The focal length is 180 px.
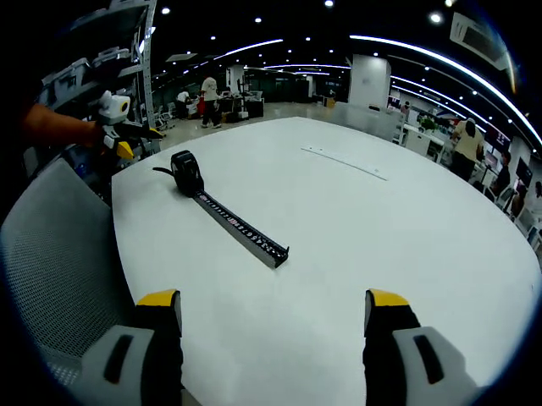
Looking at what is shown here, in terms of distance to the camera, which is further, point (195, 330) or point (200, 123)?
point (200, 123)

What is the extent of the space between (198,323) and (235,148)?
0.540 m

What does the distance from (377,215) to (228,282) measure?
29.0cm

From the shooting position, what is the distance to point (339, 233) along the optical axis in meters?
0.271

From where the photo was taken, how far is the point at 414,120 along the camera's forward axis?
10.909 feet

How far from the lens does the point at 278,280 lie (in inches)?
8.15

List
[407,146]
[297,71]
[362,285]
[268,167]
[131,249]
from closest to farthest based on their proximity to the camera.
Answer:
[362,285], [131,249], [268,167], [407,146], [297,71]

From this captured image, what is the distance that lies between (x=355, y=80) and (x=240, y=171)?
5.801m

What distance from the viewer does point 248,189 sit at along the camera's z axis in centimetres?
36.6

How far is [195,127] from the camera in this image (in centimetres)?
392.1

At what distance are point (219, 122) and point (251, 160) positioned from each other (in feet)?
14.249

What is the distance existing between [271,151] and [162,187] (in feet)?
1.118

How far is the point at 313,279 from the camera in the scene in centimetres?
20.7

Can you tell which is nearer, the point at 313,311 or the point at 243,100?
the point at 313,311

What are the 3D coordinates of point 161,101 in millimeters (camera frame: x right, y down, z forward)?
(-3941, -3750, 4497)

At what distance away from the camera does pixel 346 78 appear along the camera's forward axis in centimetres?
424.5

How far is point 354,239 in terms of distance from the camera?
0.259 m

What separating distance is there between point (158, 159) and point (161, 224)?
1.289 feet

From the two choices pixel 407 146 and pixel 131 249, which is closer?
pixel 131 249

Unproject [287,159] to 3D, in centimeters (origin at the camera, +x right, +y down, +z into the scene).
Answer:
(3.9, -14.1, 49.7)

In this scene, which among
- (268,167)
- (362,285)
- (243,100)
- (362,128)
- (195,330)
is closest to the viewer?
(195,330)

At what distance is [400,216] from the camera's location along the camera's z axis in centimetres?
30.3

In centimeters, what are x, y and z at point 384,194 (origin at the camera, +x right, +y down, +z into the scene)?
(26.7, -3.5, 37.0)
